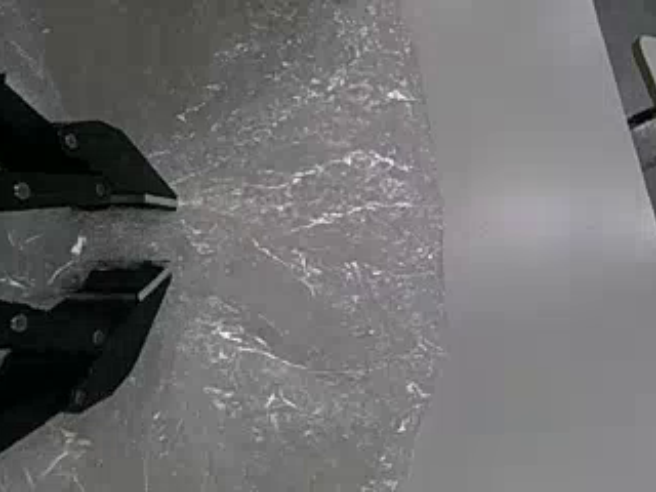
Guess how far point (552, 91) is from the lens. 35.4 cm
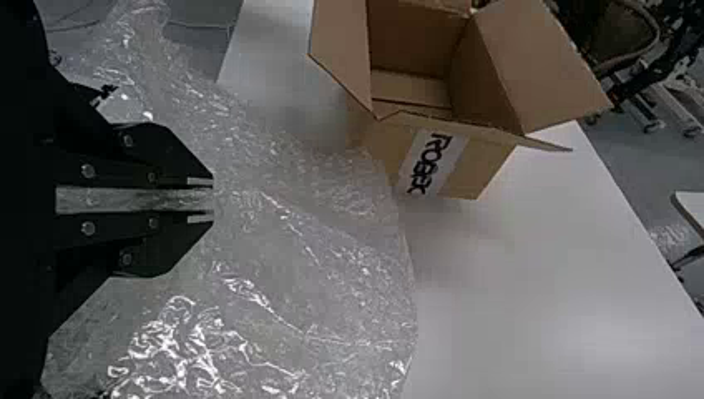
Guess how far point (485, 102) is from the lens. 46.7 cm
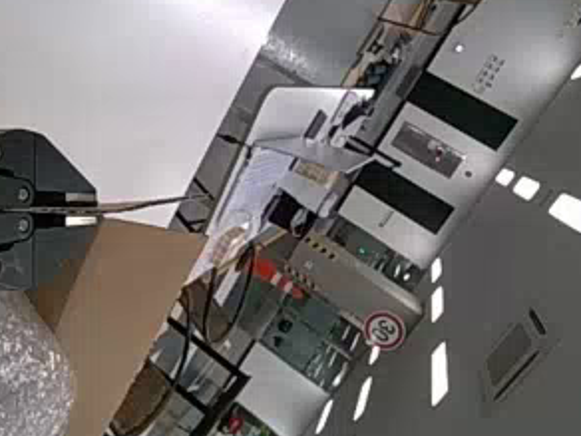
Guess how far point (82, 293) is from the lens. 23.3 cm
